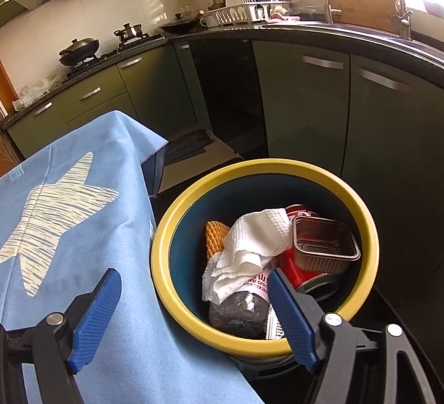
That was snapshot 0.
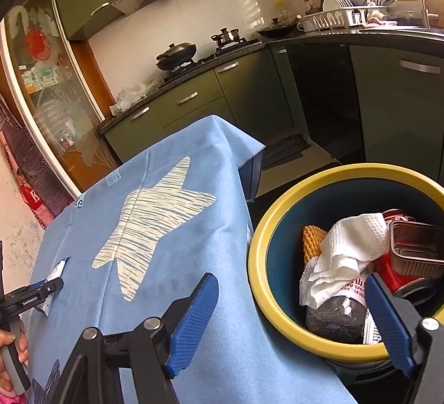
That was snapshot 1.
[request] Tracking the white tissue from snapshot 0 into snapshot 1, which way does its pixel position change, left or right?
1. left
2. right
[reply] 2
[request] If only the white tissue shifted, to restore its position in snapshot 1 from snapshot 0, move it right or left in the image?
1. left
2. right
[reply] 2
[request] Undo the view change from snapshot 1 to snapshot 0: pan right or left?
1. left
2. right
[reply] 1
